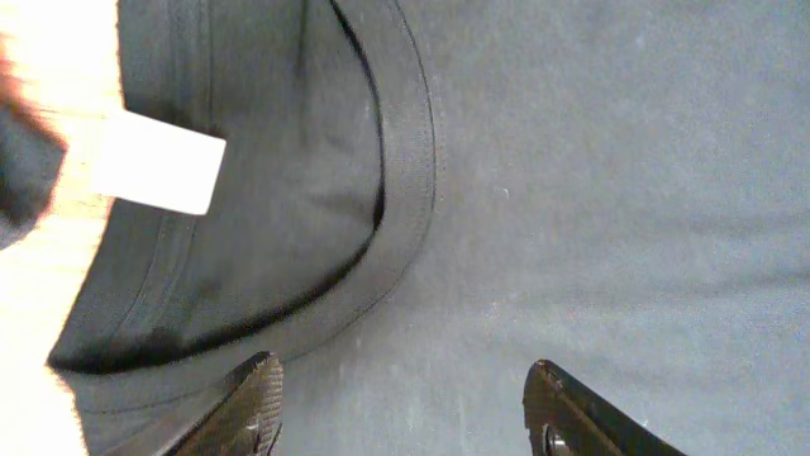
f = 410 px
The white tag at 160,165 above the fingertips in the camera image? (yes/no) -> yes
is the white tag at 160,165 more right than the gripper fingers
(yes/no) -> no
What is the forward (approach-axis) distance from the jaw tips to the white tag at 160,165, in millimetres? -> 75 mm
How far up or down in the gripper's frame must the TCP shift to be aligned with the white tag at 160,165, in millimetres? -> 27 mm up
